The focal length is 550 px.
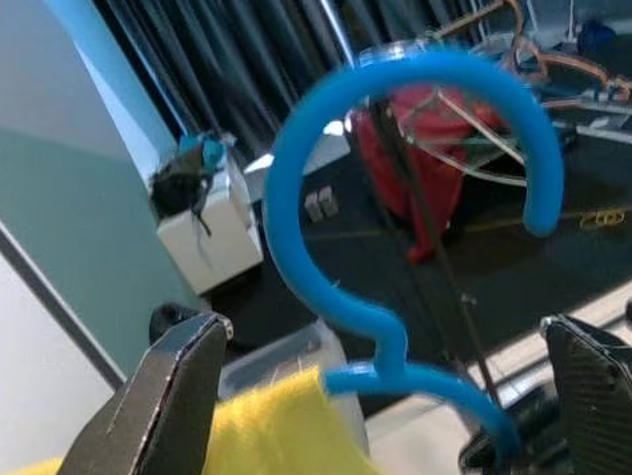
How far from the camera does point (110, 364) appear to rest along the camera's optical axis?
45.76 inches

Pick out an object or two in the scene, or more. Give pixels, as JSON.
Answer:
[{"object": "hook", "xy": [295, 175]}]

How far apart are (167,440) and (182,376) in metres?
0.011

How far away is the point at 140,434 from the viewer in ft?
0.233

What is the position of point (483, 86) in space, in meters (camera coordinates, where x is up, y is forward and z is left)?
(0.027, 0.097, -0.030)

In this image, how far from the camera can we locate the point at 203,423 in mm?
87

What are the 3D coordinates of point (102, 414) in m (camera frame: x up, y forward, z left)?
(-0.025, 0.078, 0.031)

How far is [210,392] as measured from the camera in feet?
0.300

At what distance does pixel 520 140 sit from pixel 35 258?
1.205 meters

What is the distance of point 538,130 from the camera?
10.3 cm

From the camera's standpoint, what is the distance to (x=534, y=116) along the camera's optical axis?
0.334ft

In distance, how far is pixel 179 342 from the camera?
93 millimetres

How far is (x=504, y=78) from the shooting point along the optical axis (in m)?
0.096
